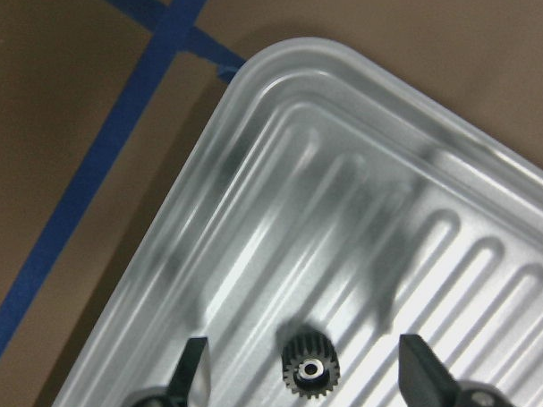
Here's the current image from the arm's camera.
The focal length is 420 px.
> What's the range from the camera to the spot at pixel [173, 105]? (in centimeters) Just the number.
14.7
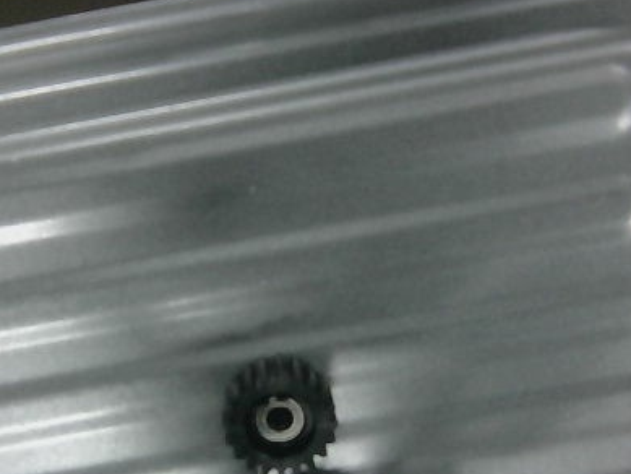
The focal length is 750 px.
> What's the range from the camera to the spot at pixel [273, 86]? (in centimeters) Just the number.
14.2
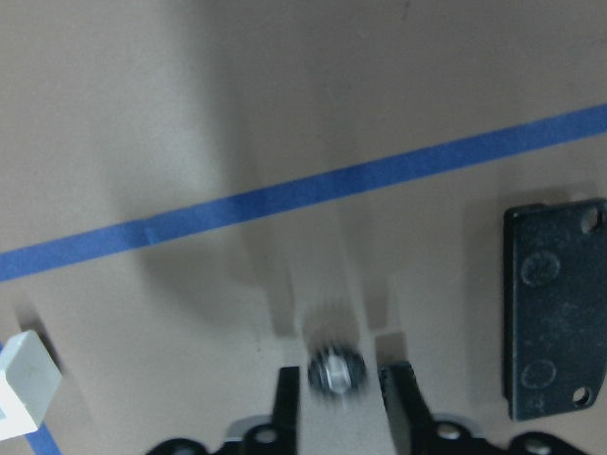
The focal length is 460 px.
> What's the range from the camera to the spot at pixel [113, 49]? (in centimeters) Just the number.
13.8
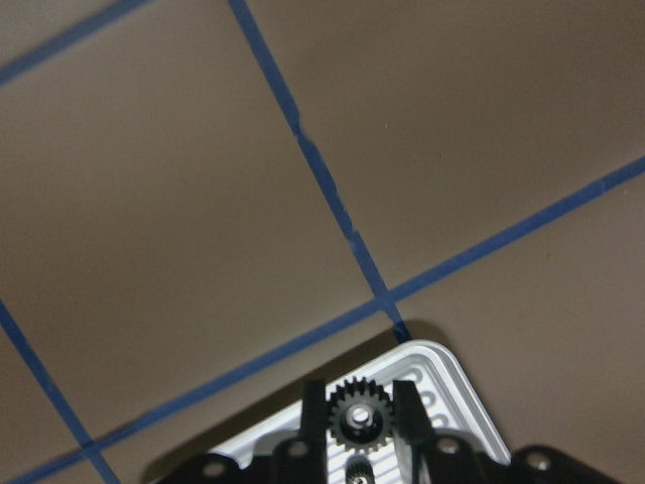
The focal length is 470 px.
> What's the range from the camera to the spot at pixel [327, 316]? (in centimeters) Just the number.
32.5
